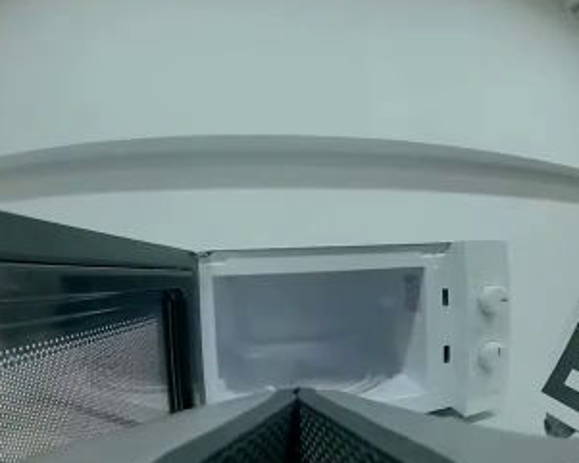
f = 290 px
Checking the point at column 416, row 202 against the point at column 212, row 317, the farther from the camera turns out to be the point at column 416, row 202.
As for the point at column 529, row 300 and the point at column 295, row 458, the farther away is the point at column 529, row 300.
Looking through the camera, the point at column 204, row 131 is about 100.9 cm away.
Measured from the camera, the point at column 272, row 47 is 109.0 cm away.
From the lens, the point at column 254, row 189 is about 114.4 cm away.
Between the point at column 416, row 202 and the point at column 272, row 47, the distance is 89.7 cm.
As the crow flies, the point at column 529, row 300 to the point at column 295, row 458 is 167.6 cm.
